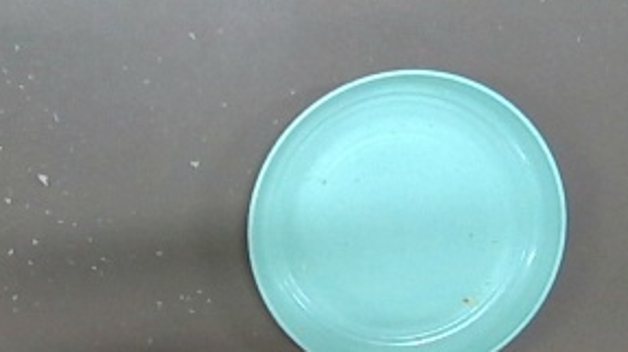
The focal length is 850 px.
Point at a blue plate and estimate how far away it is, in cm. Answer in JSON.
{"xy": [408, 208], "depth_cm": 54.3}
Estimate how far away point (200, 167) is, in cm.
54.4
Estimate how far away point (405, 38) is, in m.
0.53
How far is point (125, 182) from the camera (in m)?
0.55
